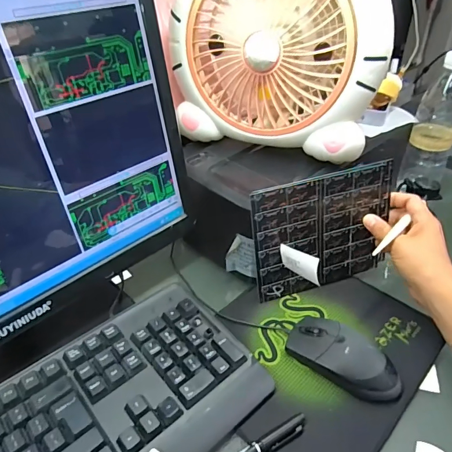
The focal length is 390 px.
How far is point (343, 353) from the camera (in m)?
0.369
